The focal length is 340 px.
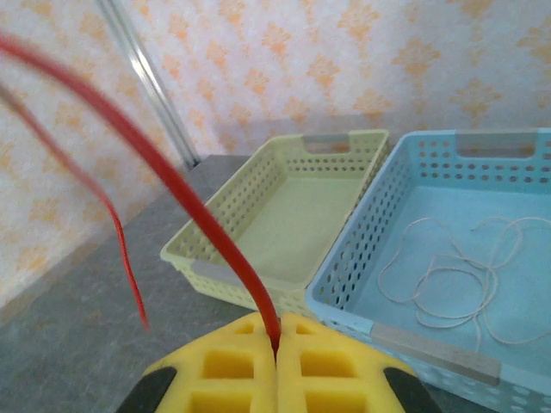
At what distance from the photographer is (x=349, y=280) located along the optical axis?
1.133 feet

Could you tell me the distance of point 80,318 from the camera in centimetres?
49.3

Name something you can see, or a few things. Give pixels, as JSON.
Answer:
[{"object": "whitish cable", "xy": [448, 275]}]

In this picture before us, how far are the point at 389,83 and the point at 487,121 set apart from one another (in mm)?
141

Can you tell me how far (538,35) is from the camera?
0.365 metres

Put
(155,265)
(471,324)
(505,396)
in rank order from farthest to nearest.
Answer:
(155,265) > (471,324) > (505,396)

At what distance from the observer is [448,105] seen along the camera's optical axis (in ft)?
1.513

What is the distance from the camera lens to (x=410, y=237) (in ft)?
1.335

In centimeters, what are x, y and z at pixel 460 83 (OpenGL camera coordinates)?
(23.7, 15.7, -43.6)

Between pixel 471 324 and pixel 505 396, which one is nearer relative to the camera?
pixel 505 396

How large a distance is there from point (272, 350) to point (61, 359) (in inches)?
19.56

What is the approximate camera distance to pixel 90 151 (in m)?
0.693

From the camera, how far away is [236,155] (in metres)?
0.786

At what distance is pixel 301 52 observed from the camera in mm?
533

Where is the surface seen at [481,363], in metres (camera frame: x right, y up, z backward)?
(0.123, -0.097, -0.202)

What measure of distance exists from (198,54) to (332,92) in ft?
0.950

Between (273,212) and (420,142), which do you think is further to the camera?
(273,212)

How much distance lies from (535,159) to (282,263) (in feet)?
1.051
